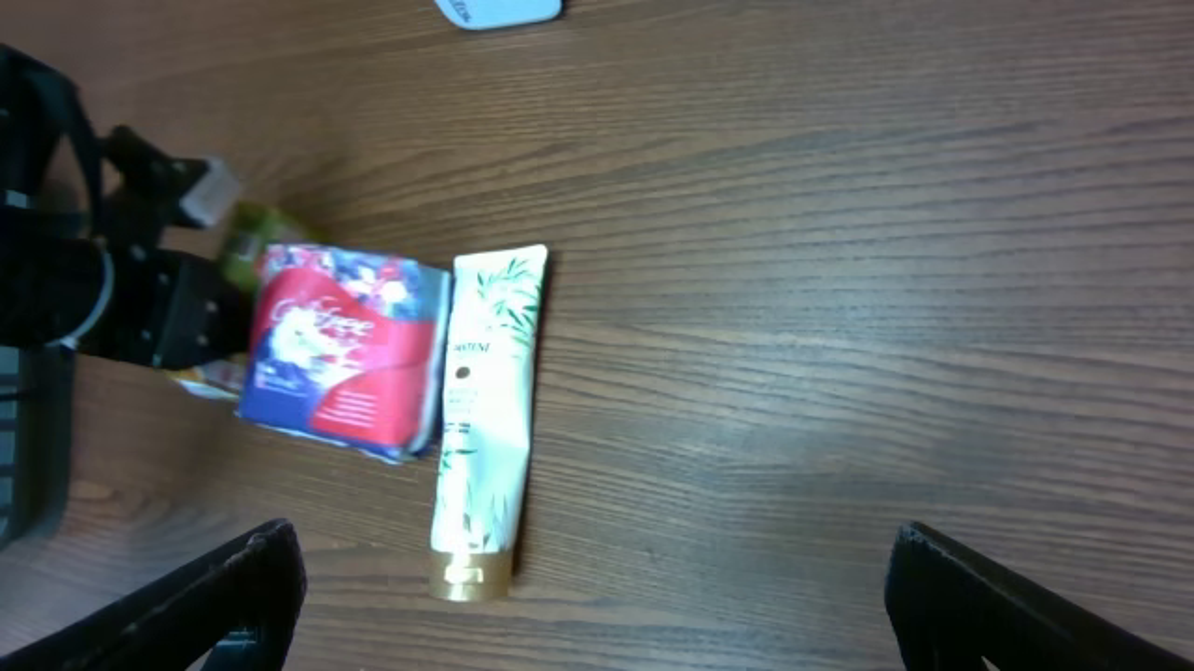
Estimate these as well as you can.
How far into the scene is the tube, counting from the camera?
The distance between the lens and the tube is 38.2 cm.

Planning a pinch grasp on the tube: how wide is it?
The tube is roughly 5.4 cm across.

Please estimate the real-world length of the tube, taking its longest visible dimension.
The longest measurement of the tube is around 20.8 cm.

